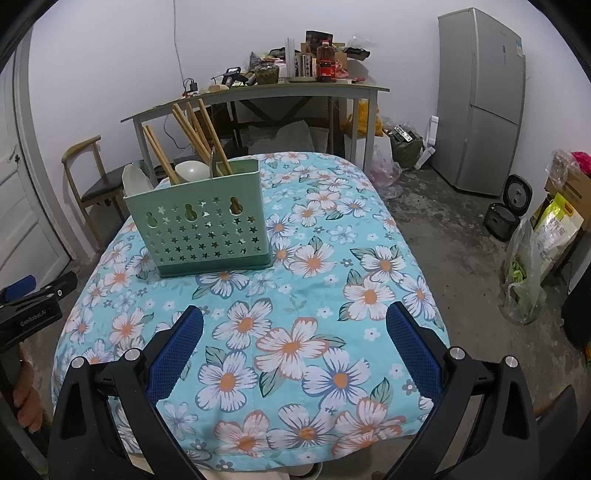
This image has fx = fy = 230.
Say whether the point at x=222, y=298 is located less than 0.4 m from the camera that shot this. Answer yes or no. Yes
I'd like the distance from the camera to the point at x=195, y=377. Its depth is about 199 mm.
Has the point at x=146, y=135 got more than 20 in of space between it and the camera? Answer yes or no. No
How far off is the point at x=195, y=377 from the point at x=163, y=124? Around 2098 mm, point to point.
